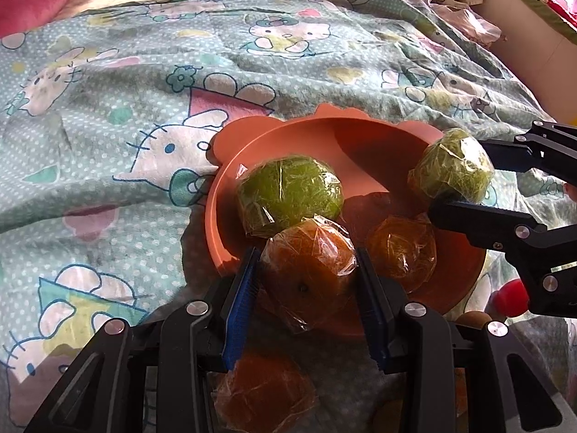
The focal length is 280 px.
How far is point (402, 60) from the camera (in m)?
0.277
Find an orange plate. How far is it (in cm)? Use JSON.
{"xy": [372, 154], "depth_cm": 18.7}
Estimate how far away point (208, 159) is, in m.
0.158
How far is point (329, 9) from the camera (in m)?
0.339
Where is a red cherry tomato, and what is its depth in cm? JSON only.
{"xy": [510, 300], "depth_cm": 14.0}
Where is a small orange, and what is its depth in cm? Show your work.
Pixel: (308, 262)
Edge pixels: (286, 228), (334, 313)
Apparent span = √((334 − 286)² + (313 − 228)²) = 98 px
Physical span ≈ 3.8 cm
Depth = focal length × physical span / apparent span = 280 × 3.8 / 98 = 10.9 cm
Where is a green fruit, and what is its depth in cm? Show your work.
Pixel: (282, 192)
Edge pixels: (237, 207), (338, 180)
Apparent span = √((338 − 237)² + (207 − 180)²) = 105 px
Physical span ≈ 5.1 cm
Depth = focal length × physical span / apparent span = 280 × 5.1 / 105 = 13.6 cm
